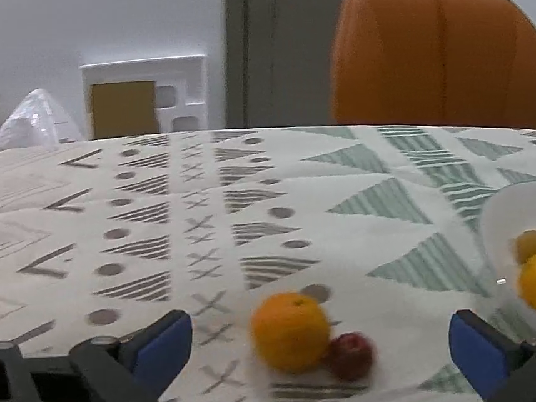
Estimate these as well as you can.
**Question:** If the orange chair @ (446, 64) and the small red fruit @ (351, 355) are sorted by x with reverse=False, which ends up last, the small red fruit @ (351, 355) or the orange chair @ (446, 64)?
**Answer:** The orange chair

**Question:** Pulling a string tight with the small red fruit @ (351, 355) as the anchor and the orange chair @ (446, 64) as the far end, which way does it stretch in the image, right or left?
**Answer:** Right

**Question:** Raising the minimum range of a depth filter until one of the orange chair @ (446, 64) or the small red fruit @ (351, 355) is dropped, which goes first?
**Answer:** The small red fruit

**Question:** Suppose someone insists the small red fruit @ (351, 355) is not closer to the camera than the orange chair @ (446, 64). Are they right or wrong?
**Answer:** Wrong

